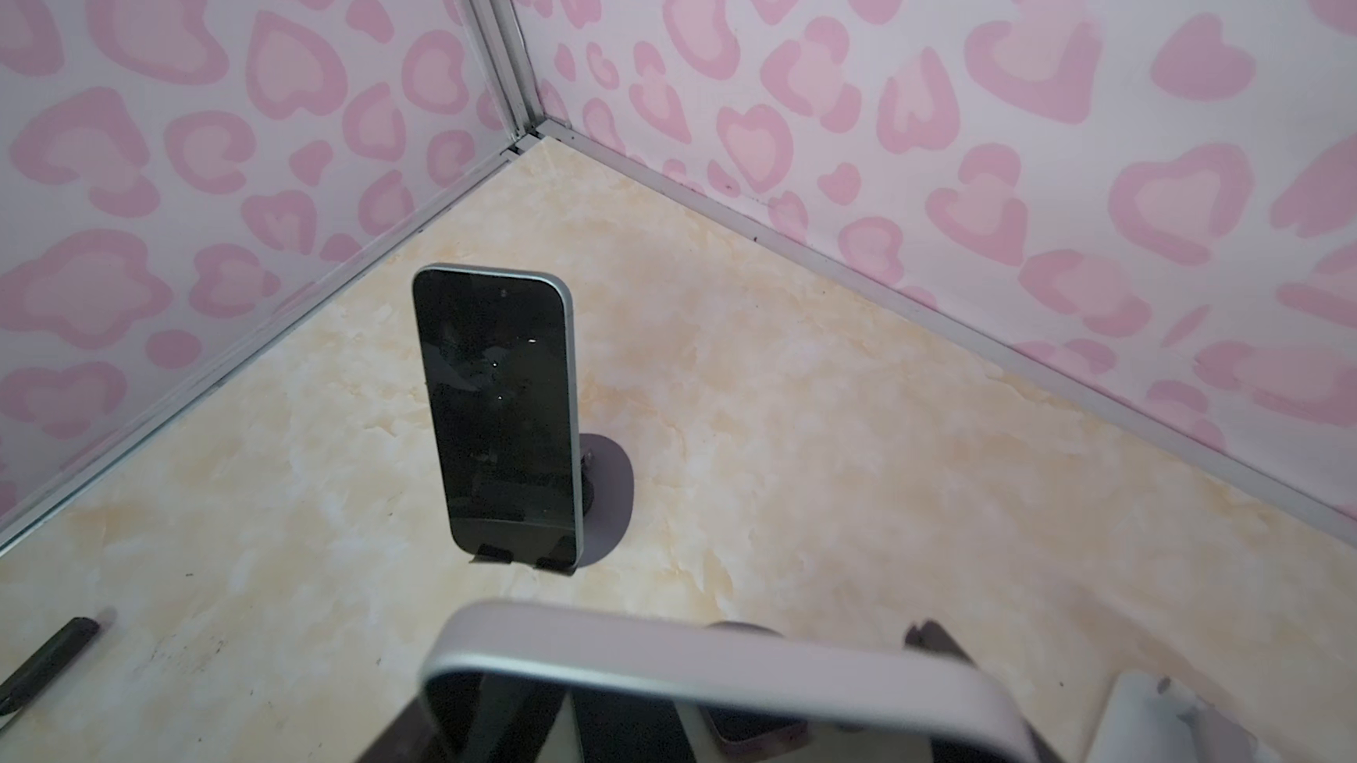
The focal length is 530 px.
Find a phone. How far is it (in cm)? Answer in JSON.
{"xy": [491, 317], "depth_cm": 22.7}
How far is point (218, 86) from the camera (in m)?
0.39
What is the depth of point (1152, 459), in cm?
32.8
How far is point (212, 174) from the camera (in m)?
0.41
